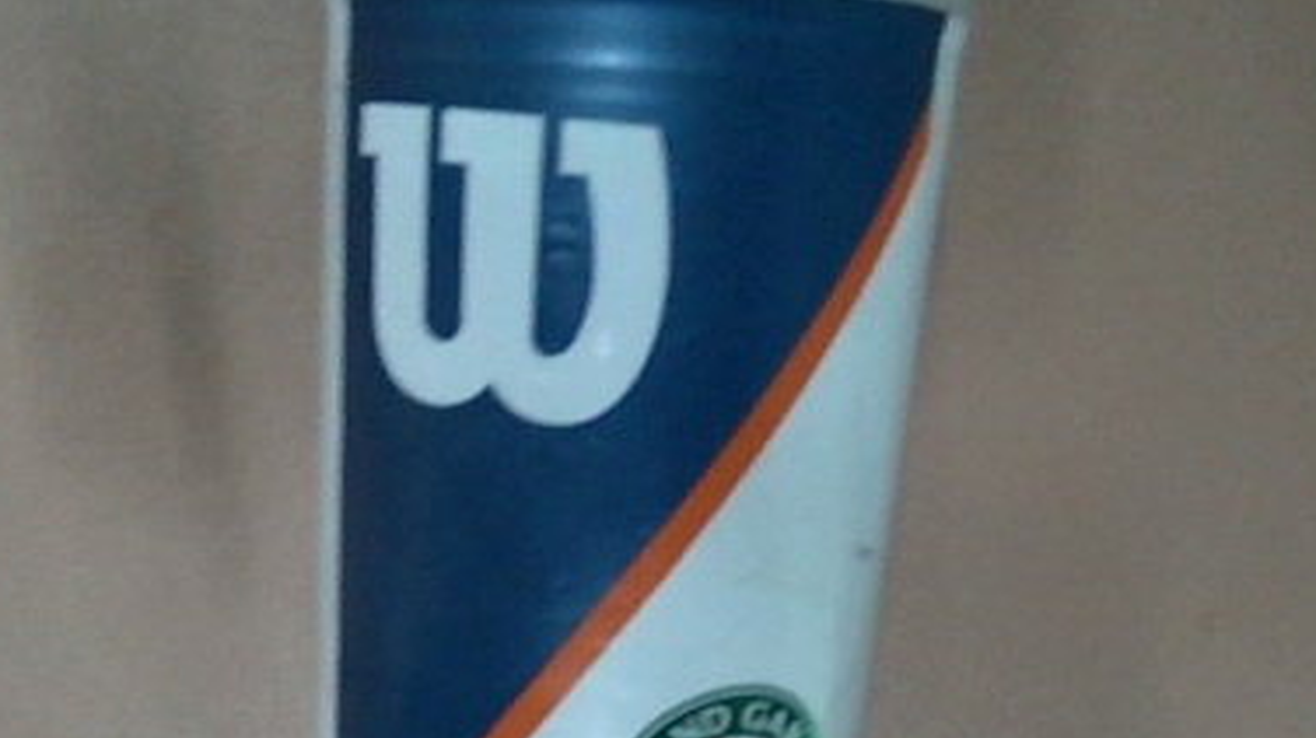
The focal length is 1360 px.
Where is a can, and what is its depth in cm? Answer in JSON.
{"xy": [642, 106], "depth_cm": 12.8}
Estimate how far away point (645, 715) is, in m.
0.148
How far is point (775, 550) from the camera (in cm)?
14.5
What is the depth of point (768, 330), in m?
0.136
